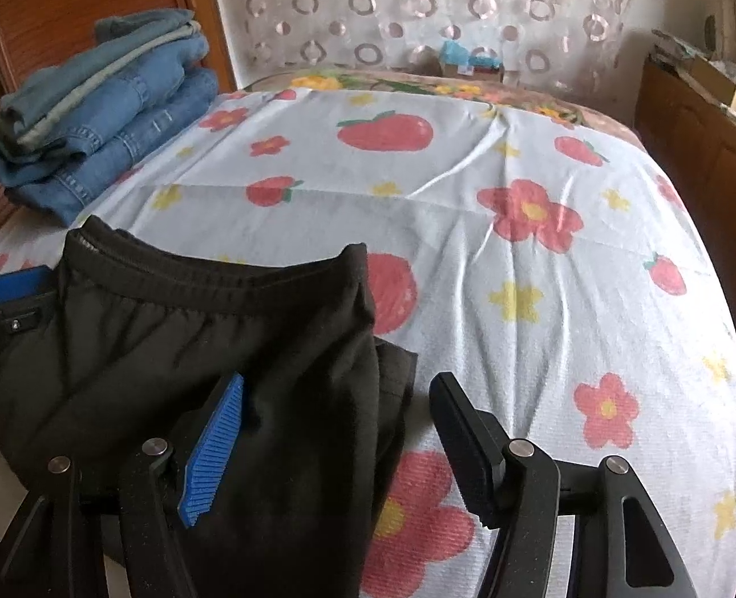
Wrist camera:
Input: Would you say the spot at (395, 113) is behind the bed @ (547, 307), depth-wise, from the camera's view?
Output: yes
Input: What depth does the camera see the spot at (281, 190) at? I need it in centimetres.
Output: 21.3 cm
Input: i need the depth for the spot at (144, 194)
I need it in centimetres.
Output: 22.6 cm
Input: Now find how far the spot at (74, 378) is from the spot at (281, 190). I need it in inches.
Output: 6.5 in
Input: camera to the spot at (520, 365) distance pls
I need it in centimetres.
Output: 13.2 cm
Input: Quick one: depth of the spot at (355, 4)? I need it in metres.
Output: 1.370 m
